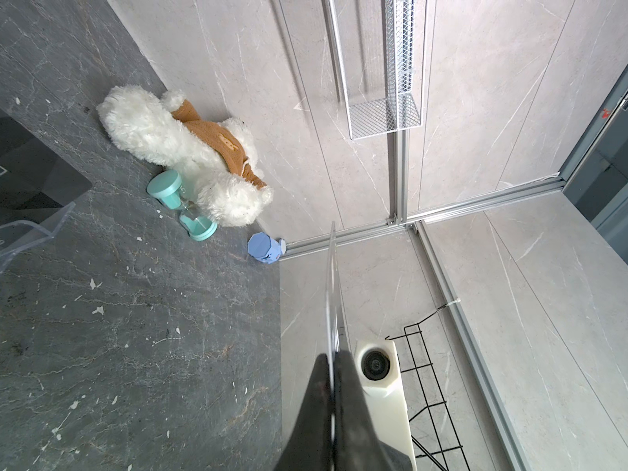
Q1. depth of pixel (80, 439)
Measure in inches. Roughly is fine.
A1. 9 inches

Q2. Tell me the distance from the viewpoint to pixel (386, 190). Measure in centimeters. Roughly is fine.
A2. 76 centimeters

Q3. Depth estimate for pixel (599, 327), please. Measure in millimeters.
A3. 586 millimeters

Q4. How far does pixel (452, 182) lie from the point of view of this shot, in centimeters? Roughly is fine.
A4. 75 centimeters

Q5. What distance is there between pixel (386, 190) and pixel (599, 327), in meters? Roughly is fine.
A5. 0.60 meters

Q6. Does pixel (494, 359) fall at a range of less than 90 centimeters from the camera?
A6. yes

